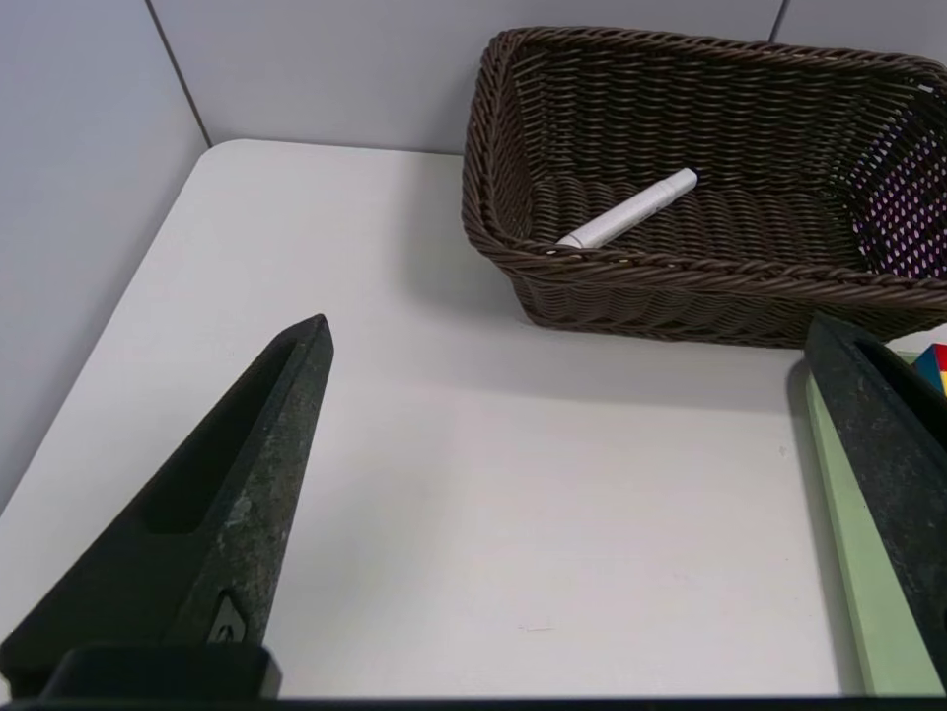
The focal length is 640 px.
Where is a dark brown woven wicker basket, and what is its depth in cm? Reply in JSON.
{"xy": [853, 215], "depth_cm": 45.0}
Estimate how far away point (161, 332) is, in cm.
39.6
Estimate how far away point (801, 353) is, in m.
0.398
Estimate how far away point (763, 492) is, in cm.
34.5
